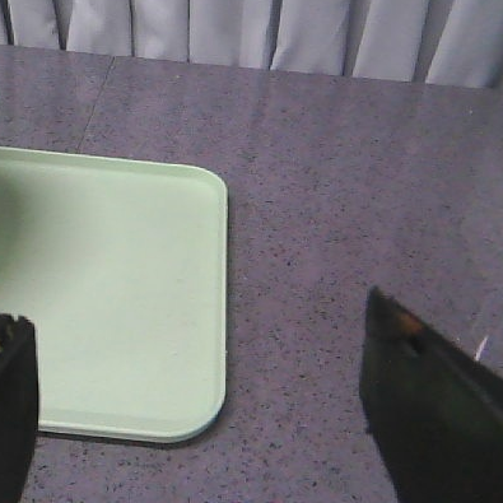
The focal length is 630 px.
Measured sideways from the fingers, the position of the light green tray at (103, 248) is 2.5 inches left.
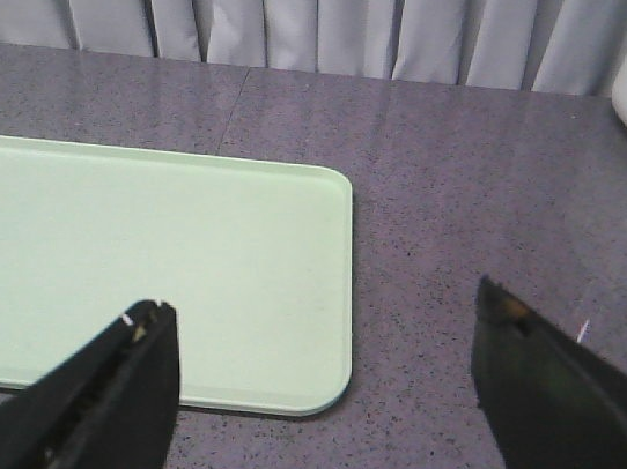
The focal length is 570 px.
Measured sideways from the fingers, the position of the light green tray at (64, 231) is 8.0 inches left.
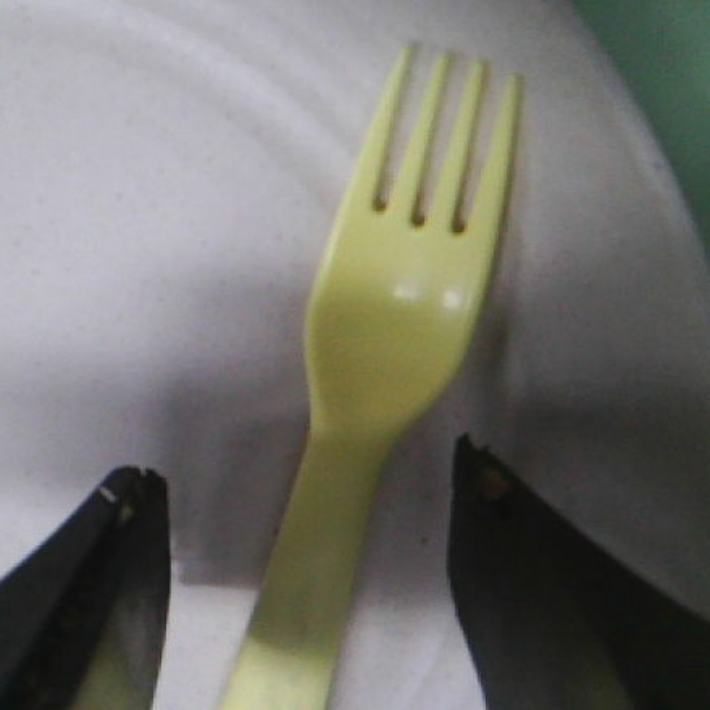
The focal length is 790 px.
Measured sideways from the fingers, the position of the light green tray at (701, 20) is 2.2 inches right.
